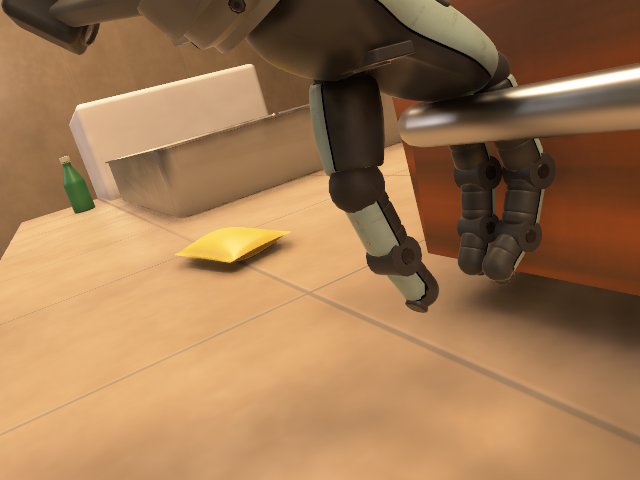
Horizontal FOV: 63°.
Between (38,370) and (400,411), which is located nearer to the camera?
(400,411)

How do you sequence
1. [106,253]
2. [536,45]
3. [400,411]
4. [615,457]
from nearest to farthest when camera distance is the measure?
[615,457]
[536,45]
[400,411]
[106,253]

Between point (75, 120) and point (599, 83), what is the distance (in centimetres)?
200.7

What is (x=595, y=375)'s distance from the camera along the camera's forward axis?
0.215 m

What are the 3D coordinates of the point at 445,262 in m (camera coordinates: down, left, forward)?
(0.017, -0.092, 0.382)

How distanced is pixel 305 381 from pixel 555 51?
7.56 inches

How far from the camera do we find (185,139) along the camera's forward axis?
1.745 m

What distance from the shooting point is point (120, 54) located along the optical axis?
2756mm

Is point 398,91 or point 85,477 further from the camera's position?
point 85,477

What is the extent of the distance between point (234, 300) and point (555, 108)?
13.11 inches

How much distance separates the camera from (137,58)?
2796 mm

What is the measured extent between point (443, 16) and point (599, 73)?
46mm

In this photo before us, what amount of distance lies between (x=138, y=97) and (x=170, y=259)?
1.323 meters

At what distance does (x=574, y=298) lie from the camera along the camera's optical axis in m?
0.280

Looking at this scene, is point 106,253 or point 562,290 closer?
point 562,290

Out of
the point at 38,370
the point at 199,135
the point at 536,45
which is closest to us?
the point at 536,45

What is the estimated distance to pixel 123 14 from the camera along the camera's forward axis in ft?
0.520

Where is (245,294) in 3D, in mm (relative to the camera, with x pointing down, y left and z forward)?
(46, 63, 438)

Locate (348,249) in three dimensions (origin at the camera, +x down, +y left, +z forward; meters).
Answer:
(0.009, -0.026, 0.480)

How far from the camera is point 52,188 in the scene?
105.36 inches

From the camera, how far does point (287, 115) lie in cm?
100.1

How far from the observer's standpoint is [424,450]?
0.657 feet

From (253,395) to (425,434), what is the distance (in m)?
0.102
